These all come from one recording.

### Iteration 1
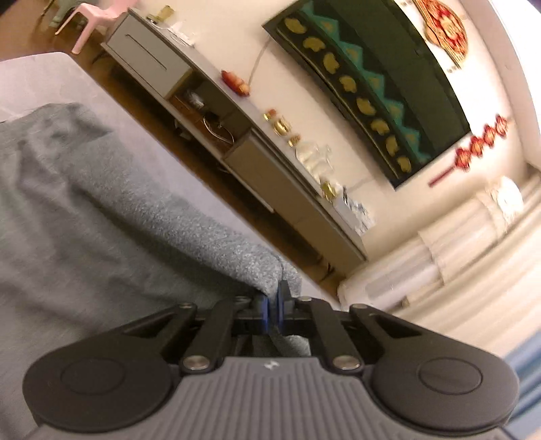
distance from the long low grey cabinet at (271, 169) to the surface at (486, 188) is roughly 1.68 m
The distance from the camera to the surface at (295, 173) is 1.37 m.
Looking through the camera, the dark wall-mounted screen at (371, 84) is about 1.28 m away.

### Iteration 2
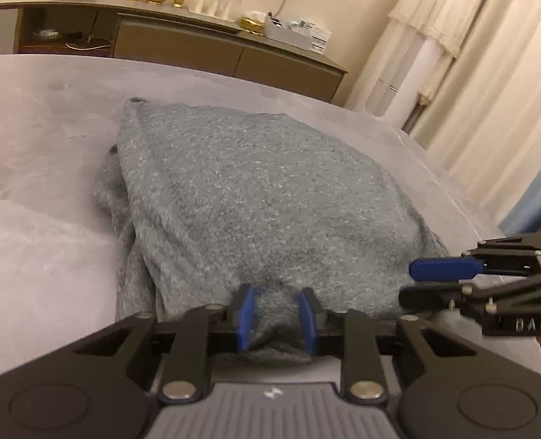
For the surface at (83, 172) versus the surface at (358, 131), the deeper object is the surface at (358, 131).
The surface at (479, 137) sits 1.40 m from the camera.
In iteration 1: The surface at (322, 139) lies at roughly 1.59 m from the camera.
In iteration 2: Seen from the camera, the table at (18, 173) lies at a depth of 0.17 m.
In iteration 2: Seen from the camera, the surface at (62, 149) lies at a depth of 0.21 m.
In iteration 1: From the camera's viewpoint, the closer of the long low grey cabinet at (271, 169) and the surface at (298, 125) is the long low grey cabinet at (271, 169).
